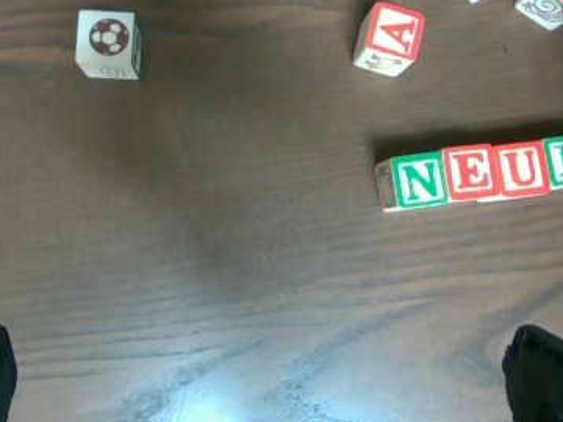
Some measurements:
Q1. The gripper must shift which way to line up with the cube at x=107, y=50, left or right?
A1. left

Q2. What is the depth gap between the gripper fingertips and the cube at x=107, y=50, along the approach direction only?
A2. about 20.7 centimetres

